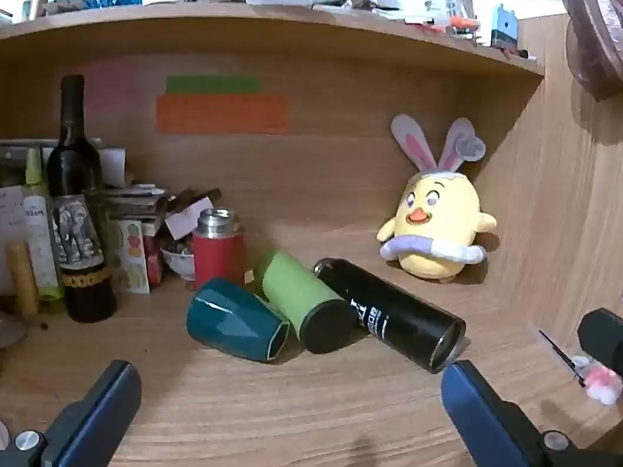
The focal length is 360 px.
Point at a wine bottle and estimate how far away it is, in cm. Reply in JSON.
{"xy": [74, 171], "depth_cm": 33.0}
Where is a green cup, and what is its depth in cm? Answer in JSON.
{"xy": [322, 320], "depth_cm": 35.9}
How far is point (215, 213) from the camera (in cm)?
40.1
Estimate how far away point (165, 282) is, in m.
0.509
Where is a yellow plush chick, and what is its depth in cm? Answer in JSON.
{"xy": [437, 221], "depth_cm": 50.4}
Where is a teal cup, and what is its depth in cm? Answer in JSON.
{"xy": [228, 317], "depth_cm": 34.1}
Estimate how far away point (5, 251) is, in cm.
35.6
